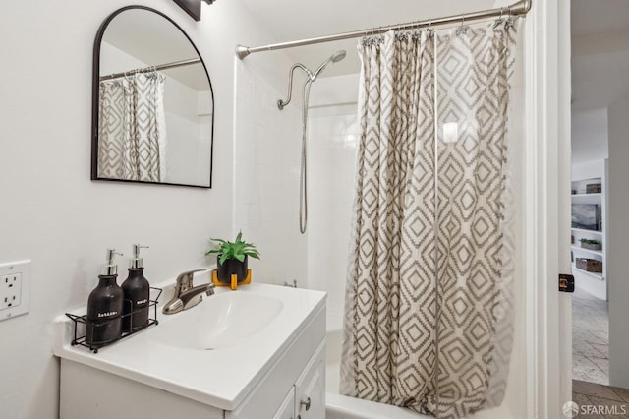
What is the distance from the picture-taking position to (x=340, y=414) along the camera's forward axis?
1253 millimetres

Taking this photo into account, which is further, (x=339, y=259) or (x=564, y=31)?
(x=339, y=259)

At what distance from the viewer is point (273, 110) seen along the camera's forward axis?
180 centimetres

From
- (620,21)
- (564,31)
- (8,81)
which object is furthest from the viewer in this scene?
(620,21)

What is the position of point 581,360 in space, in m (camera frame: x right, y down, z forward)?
(2.31, 1.31, 2.39)

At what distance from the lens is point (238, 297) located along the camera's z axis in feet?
3.57

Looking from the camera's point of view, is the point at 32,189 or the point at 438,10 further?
the point at 438,10

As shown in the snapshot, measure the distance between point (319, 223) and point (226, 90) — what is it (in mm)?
1318

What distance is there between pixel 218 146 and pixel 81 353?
915mm

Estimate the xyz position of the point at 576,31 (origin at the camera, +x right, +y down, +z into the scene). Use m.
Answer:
(1.50, -1.02, 1.58)

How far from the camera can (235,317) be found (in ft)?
3.45

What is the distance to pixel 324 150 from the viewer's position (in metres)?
2.34

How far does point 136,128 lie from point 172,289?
0.56 metres

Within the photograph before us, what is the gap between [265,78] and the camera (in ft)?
5.54

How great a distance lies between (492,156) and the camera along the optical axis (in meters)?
1.21

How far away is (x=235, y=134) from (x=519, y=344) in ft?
5.37

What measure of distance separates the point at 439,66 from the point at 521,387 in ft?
4.80

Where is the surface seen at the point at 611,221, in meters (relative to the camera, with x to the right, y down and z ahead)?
(2.32, 0.10, 2.15)

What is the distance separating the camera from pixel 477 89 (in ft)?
3.99

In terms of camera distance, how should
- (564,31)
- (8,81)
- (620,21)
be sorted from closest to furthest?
(8,81), (564,31), (620,21)

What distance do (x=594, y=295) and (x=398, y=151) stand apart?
5720 mm

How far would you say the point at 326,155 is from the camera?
2.33m

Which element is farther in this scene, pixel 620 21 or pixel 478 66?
pixel 620 21
